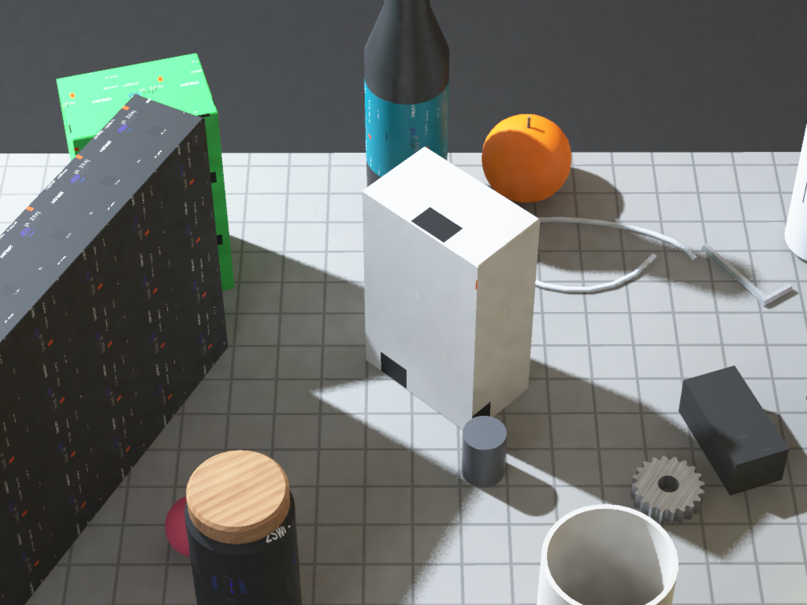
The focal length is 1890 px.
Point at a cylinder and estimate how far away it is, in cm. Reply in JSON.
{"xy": [484, 451], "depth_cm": 121.0}
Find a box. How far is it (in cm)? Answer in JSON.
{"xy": [448, 287], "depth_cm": 118.6}
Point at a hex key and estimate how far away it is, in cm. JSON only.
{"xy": [744, 280], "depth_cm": 135.9}
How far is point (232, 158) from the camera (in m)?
1.457
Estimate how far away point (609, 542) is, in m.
1.108
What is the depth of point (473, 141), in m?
2.414
